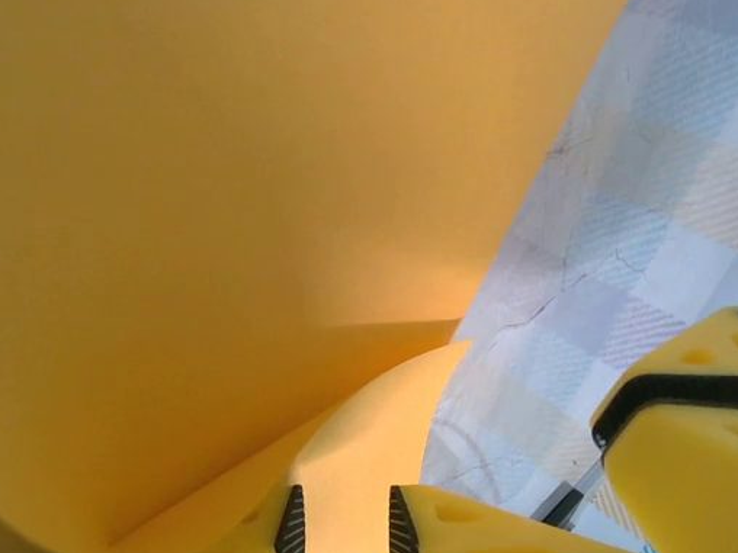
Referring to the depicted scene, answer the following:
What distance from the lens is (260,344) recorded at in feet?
0.219

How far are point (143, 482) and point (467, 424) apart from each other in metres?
0.108

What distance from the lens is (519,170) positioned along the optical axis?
0.093 metres

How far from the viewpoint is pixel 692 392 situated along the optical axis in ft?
0.307

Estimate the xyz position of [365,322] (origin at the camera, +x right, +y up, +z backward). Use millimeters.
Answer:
(-1, -7, -81)

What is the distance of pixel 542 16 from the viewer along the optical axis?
7.6cm

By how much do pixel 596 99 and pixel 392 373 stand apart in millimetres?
66

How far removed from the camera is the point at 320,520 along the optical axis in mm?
97

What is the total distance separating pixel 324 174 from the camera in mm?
61

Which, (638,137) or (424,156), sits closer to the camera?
(424,156)

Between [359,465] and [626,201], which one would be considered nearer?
[359,465]

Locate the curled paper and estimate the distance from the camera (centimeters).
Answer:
[204,208], 5.2 centimeters

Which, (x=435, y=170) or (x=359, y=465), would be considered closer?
(x=435, y=170)

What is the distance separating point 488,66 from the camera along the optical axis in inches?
2.86

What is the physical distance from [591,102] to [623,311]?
156 mm

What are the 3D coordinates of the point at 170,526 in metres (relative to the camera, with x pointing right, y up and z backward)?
(-0.024, -0.031, -0.067)

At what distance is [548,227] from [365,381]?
0.061 meters

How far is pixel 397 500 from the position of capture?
8.5 centimetres
